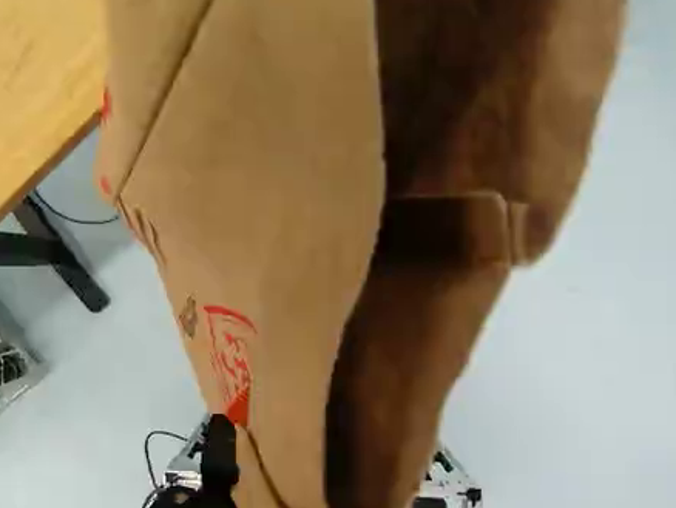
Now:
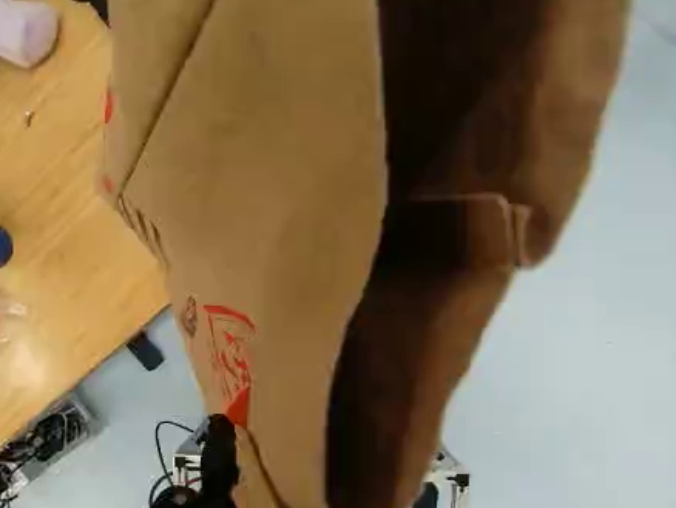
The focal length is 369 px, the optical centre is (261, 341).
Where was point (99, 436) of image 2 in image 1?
[44, 380]
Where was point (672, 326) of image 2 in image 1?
[639, 271]
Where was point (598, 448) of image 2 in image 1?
[555, 400]
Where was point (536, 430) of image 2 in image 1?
[491, 379]
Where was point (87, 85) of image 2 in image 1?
out of view
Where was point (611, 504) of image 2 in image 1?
[567, 459]
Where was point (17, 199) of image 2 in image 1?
out of view
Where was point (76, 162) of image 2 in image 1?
out of view
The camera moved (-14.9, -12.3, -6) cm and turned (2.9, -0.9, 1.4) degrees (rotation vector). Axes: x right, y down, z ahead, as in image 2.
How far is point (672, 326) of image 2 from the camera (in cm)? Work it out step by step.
In image 1: (639, 271)
Lens distortion: too large to triangulate
Depth ≈ 104.4 cm
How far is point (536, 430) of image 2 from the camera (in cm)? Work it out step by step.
In image 1: (491, 379)
Lens distortion: small
Corrected for the turn = (491, 379) rotated by (-2.9, 0.9, -1.4) degrees = (502, 393)
Parallax in y = 393 - 430 = -37 px
Pixels from centre = 393 - 341 = 52 px
Depth = (focal length × move down - pixels from centre × move ahead) / parallax = (369 × (-12.3) - 52 × (-6)) / (-37) = (-4538.7 - (-312)) / (-37) = -4226.7 / (-37) = 114.2 cm
